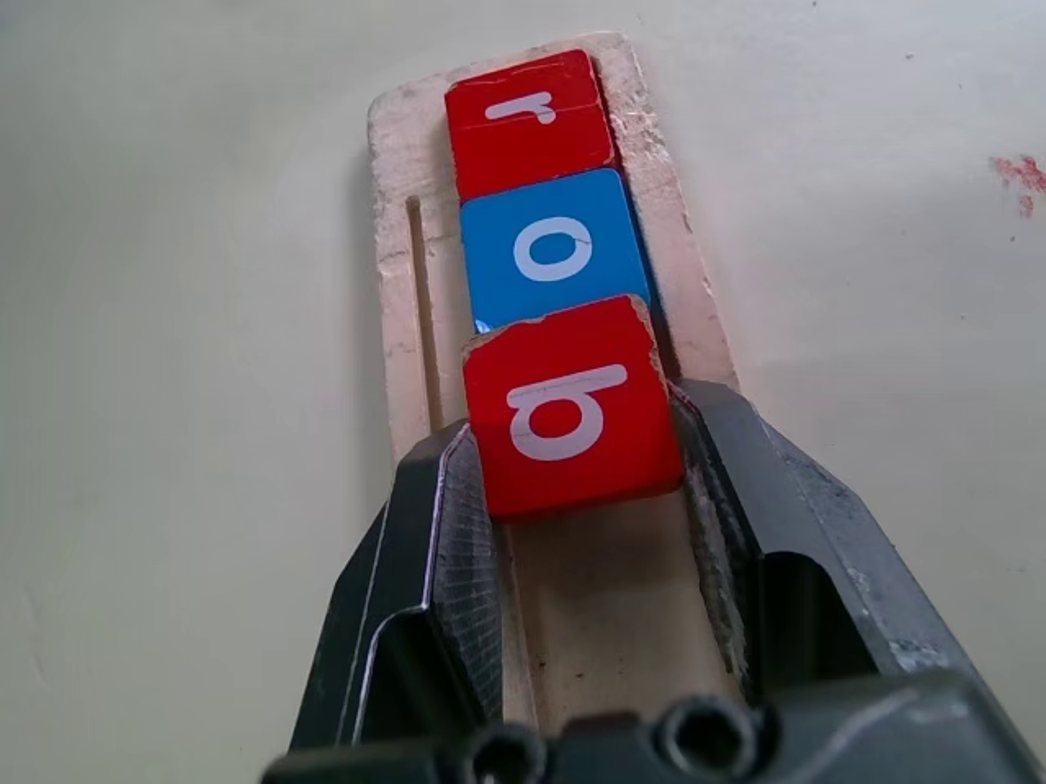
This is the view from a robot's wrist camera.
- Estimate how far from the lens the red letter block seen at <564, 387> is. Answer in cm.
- about 9.6 centimetres
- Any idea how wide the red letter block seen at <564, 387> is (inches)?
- about 1.1 inches
